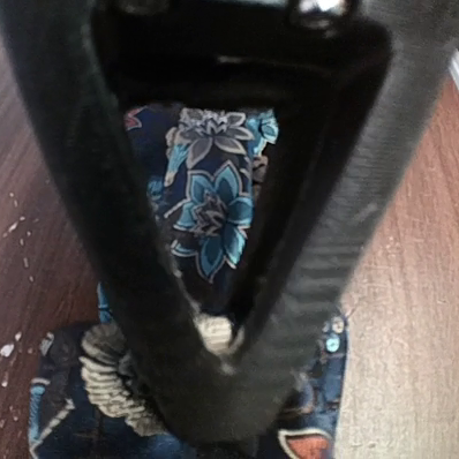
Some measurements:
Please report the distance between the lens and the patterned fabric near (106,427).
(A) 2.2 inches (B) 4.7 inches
A
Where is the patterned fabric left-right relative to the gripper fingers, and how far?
0.7 inches to the left
